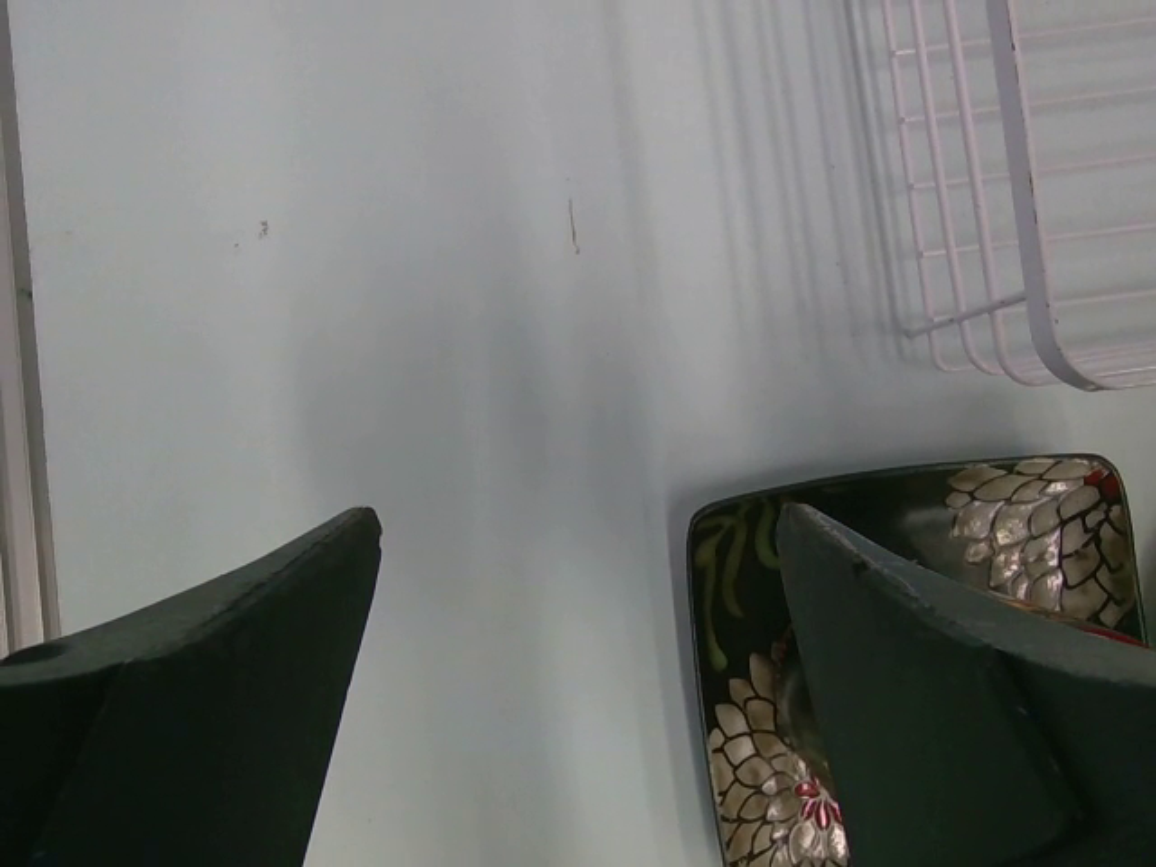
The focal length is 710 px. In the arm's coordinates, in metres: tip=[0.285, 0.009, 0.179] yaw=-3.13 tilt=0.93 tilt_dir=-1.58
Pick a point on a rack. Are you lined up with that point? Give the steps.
Rack: pixel (1077, 262)
Where the gripper would land if lowered straight down: (572, 498)
Gap right in the picture ≈ 0.238 m
Gap up in the picture ≈ 0.107 m
Picture right, in the arm's axes = (cos(yaw), sin(yaw)) = (cos(-3.13), sin(-3.13)) = (-1.000, -0.012)
Picture up, in the arm's axes = (-sin(yaw), cos(yaw)) = (0.012, -1.000)
Move = gap right * picture right + gap up * picture up = 0.238 * (-1.000, -0.012) + 0.107 * (0.012, -1.000) = (-0.237, -0.110) m
New position = tip + move = (0.285, 0.009) + (-0.237, -0.110) = (0.048, -0.101) m
Distance to move = sqrt((-0.237)^2 + (-0.110)^2) = 0.261 m
Lined up (within 0.02 m)? 0.261 >= 0.02, so no
